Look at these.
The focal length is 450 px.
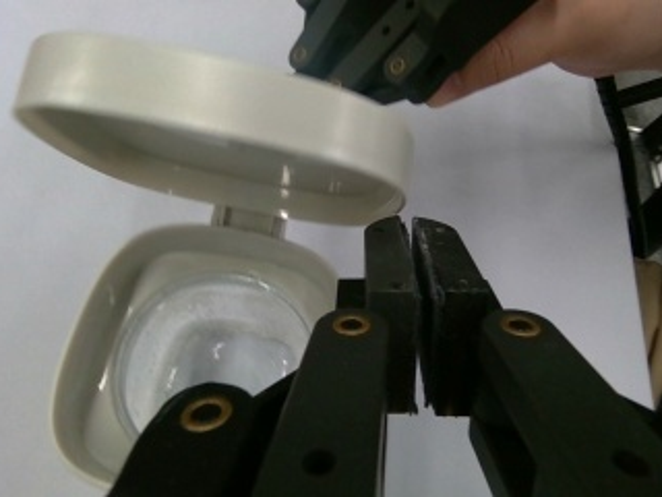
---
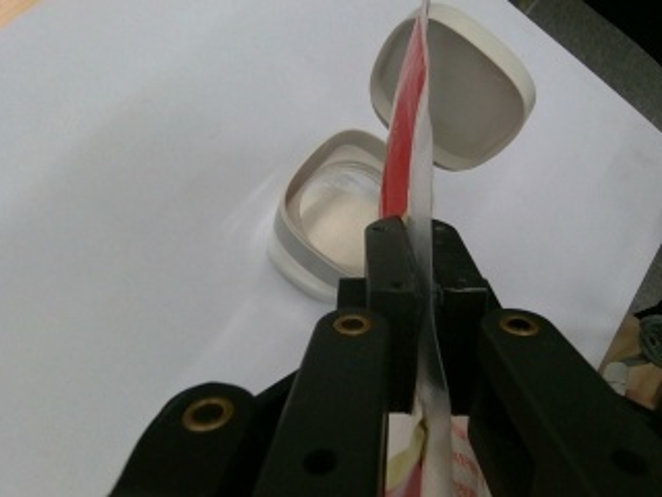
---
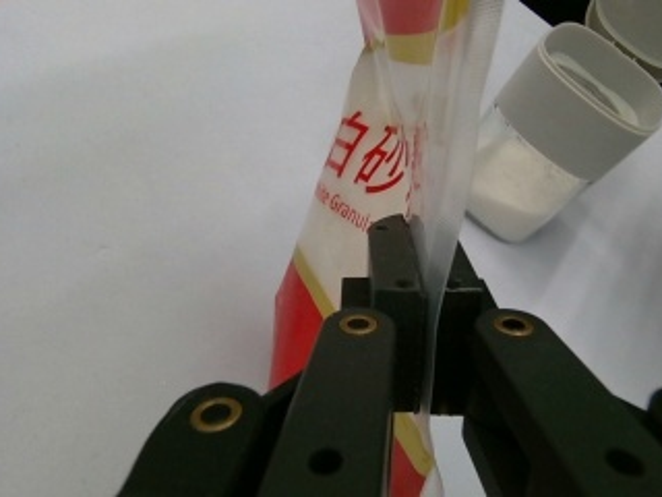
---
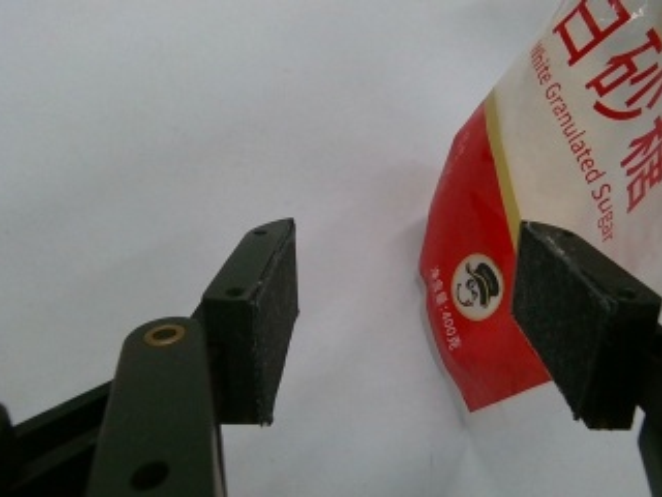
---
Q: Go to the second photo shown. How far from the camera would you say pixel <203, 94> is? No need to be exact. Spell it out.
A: thirty-four centimetres
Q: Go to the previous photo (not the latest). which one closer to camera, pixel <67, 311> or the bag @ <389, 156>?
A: the bag @ <389, 156>
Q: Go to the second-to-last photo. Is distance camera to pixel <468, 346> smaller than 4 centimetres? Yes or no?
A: no
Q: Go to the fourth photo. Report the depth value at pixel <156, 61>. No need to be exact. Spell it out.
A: twenty-two centimetres
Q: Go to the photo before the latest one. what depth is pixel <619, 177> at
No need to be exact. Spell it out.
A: thirty-six centimetres
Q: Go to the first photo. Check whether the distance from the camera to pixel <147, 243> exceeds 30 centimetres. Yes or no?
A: no
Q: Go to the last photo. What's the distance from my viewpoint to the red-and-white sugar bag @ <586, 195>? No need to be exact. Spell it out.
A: twelve centimetres
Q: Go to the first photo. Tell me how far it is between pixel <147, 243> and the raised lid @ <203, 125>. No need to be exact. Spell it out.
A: six centimetres
